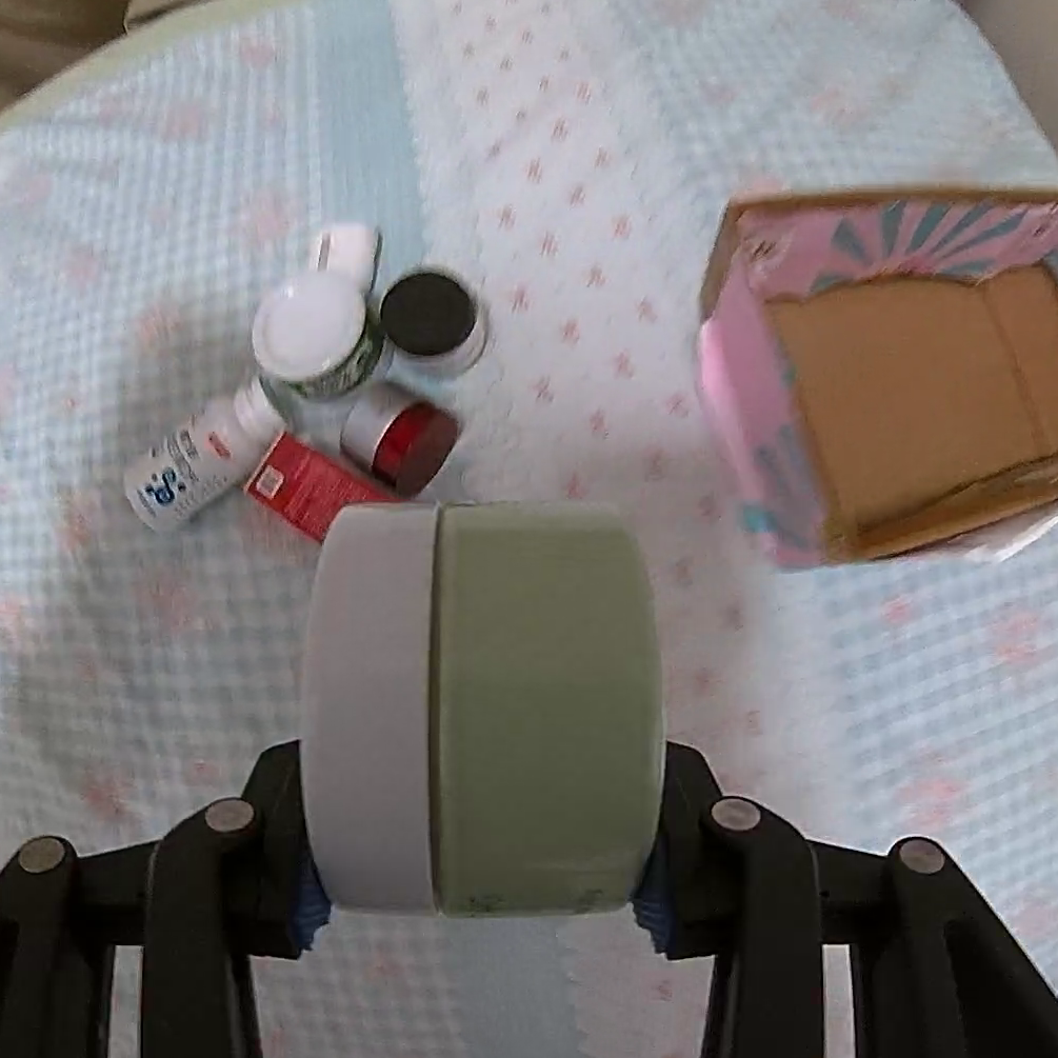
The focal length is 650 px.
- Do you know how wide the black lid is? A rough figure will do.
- 5cm.
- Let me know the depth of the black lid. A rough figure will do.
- 34cm.
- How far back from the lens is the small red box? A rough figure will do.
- 34cm.
